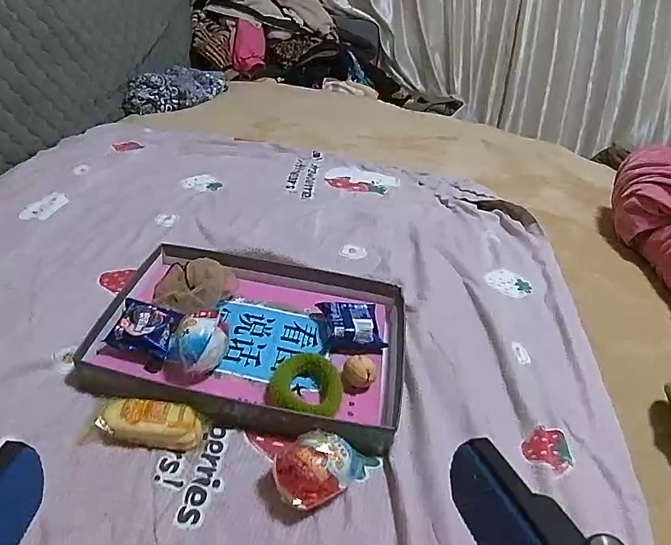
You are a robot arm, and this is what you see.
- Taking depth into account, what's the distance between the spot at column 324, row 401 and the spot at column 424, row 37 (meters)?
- 2.484 m
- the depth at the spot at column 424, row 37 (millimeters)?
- 2440 mm
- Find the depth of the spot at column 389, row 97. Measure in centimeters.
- 222.7 cm
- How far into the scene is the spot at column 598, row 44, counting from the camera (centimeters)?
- 234.7 cm
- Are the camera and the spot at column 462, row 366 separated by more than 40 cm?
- yes
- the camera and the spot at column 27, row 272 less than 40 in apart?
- yes
